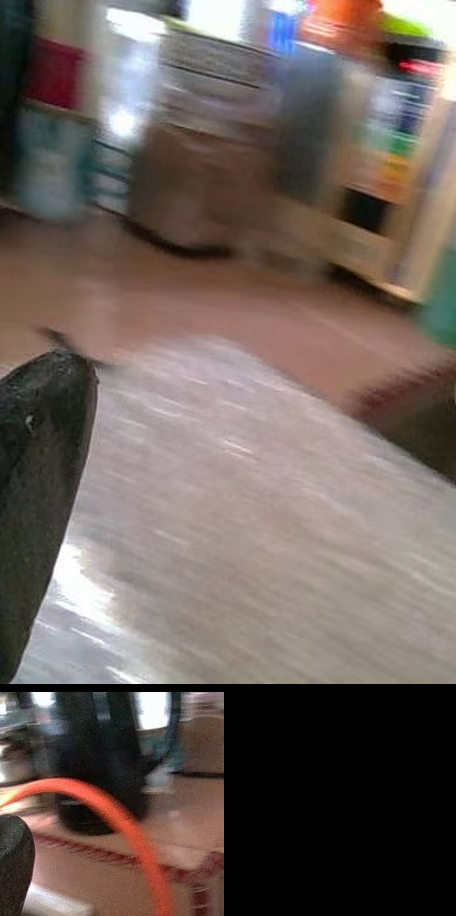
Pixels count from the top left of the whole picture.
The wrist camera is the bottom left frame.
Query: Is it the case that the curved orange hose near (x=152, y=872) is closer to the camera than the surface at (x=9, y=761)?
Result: Yes.
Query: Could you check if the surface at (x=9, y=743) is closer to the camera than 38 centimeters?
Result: No.
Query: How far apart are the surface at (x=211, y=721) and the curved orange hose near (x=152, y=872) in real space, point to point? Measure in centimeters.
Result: approx 34.8 centimeters
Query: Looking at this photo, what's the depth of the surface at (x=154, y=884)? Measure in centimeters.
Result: The camera is 27.3 centimeters from the surface at (x=154, y=884).
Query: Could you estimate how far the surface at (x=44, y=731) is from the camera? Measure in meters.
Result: Somewhere near 0.403 meters.
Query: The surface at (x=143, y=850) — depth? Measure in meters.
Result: Depth: 0.271 meters.
